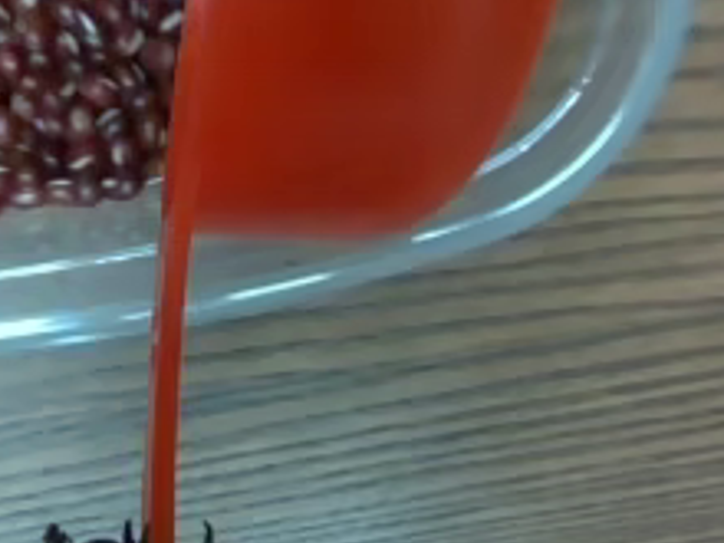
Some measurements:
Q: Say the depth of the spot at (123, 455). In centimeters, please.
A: 24.1 centimeters
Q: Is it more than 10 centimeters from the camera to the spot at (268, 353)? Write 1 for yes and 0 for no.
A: 1
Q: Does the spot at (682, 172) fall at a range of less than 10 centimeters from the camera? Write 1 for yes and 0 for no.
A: 0
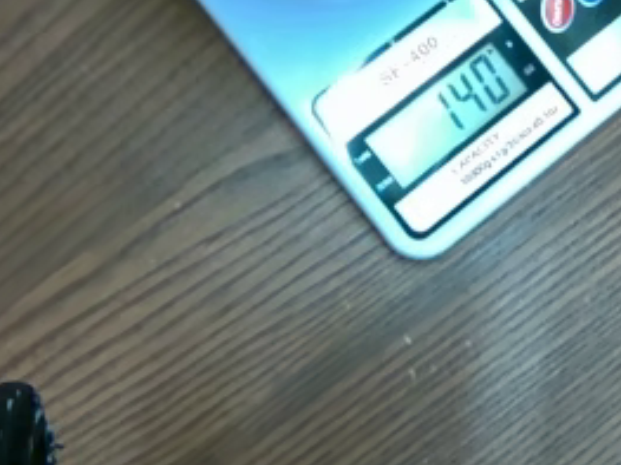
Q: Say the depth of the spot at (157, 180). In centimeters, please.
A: 26.6 centimeters
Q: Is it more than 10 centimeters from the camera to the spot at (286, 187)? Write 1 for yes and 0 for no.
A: 1
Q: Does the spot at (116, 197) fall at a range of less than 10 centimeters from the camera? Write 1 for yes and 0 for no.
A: 0
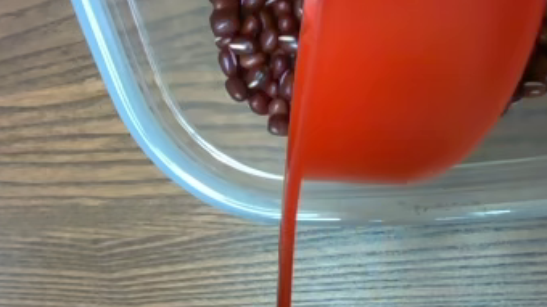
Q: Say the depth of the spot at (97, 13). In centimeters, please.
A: 11.5 centimeters
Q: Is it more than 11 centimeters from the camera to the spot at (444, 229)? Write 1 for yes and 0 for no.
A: 1
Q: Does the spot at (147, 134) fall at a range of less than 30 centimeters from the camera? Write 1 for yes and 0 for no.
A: 1
